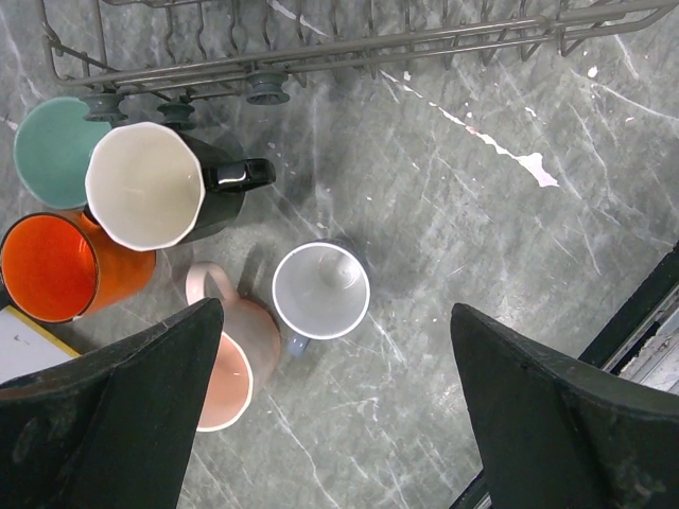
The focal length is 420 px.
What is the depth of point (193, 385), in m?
0.12
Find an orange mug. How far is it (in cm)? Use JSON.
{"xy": [65, 270], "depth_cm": 37.1}
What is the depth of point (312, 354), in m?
0.39
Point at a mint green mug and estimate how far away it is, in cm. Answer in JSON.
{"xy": [55, 140], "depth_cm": 34.9}
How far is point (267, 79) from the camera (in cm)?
27.1
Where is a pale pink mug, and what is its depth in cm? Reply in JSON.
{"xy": [248, 354], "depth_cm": 30.7}
